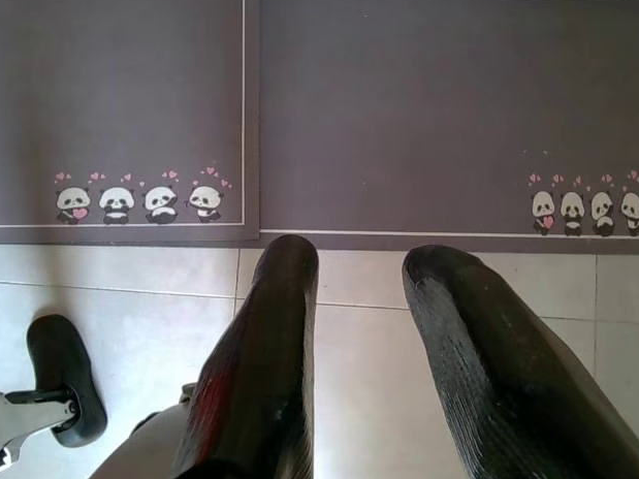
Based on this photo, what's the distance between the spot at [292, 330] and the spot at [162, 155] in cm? 64.1 cm
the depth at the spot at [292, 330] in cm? 6.3 cm
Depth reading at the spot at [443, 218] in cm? 65.9 cm
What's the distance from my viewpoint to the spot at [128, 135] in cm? 64.0 cm
